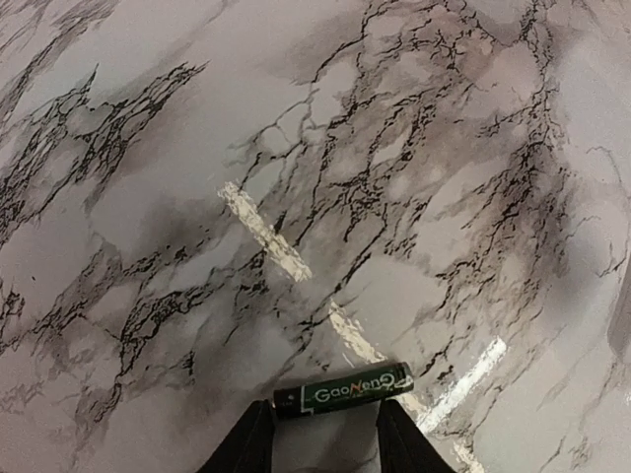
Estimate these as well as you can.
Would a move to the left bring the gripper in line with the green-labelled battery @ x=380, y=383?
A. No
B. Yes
A
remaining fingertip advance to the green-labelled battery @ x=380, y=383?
0.6 centimetres
